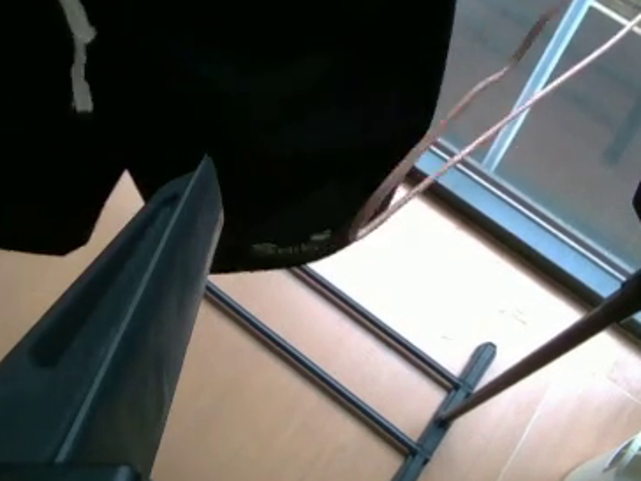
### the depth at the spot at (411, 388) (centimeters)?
121.8

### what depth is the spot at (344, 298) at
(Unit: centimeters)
128.3

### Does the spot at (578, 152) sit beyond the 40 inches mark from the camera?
yes

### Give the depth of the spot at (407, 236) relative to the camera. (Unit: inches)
53.5

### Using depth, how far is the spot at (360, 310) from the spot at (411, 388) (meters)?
0.199

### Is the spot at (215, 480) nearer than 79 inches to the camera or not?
yes

